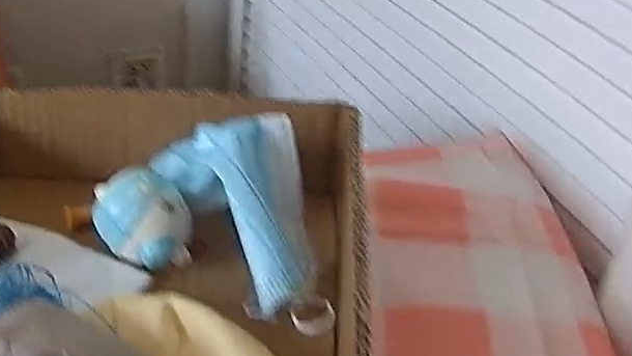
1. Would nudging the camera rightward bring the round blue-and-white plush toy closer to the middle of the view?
no
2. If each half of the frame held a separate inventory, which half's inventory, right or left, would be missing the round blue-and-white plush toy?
right
